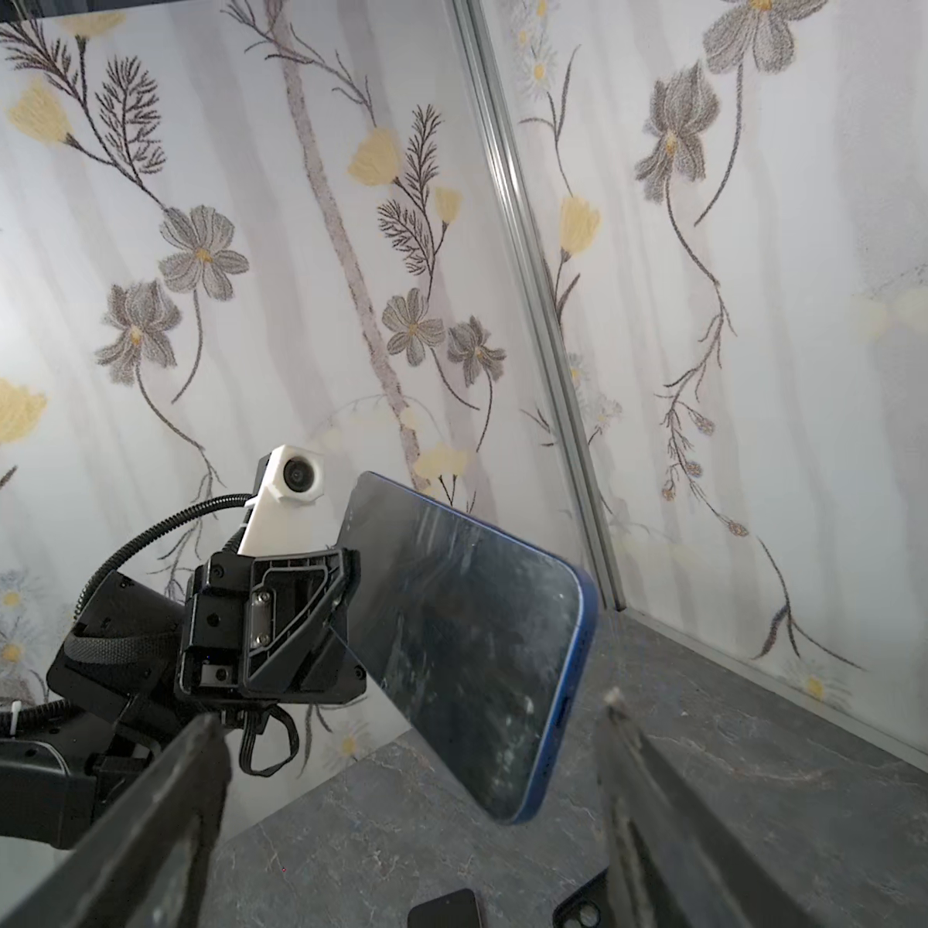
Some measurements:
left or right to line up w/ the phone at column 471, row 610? right
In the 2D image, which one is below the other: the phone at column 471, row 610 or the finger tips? the finger tips
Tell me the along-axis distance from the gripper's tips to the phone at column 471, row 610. 3.0 in
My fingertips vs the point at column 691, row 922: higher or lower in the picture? higher
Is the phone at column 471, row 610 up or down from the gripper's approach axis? down
